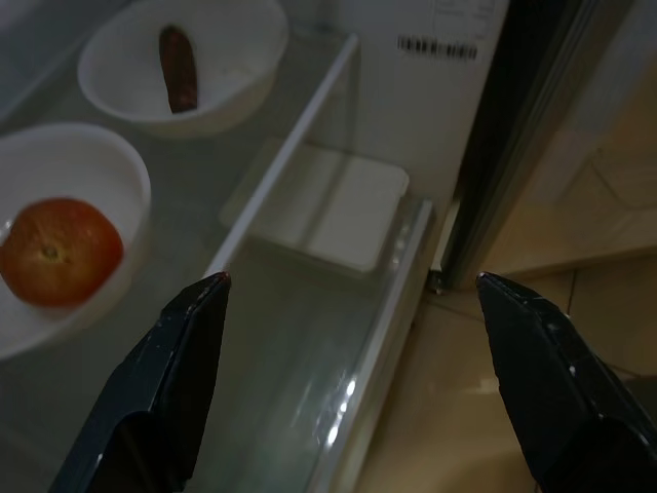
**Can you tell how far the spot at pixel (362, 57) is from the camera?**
About 0.350m

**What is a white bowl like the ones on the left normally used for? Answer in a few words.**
Holding or serving food

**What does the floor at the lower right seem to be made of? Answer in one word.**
Tile

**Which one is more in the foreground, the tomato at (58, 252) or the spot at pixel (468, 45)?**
The tomato at (58, 252)

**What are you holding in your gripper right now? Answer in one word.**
Nothing

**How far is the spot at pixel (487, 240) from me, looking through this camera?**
About 0.595m

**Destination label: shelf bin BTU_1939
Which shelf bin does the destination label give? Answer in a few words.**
BTU_1939

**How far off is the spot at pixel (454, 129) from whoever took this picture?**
About 0.388m

